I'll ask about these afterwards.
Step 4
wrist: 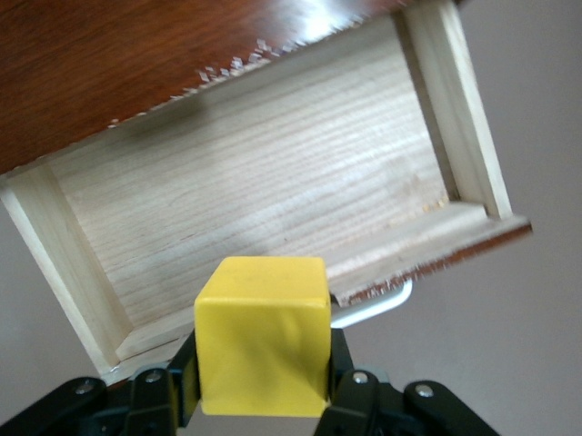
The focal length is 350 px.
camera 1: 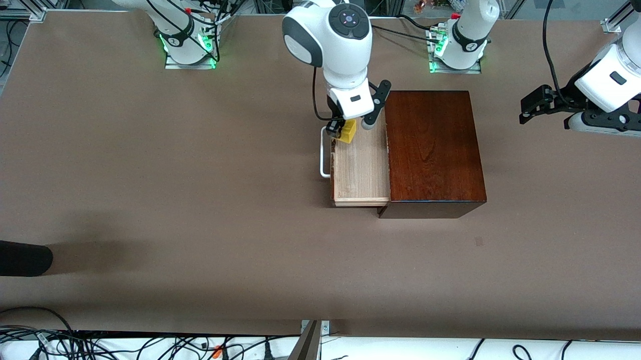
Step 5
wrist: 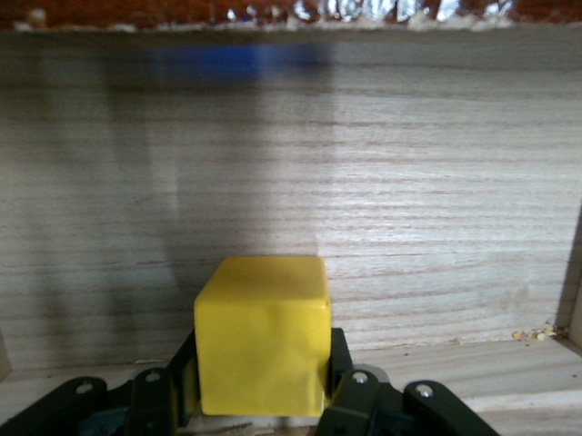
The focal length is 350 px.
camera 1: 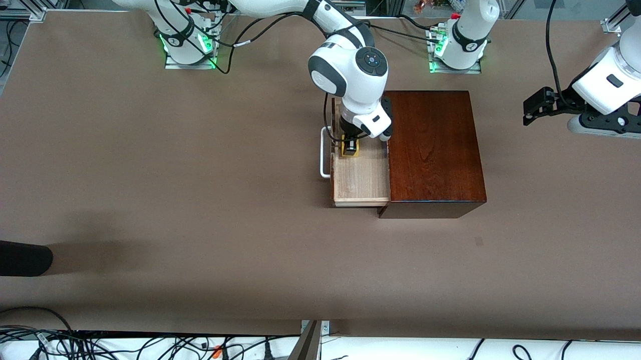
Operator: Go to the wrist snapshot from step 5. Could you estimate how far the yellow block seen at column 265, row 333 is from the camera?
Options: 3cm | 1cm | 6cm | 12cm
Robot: 12cm
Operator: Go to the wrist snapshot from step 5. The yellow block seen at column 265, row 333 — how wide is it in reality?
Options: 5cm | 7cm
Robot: 5cm
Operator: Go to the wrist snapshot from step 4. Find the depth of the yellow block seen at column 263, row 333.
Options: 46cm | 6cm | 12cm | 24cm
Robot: 12cm
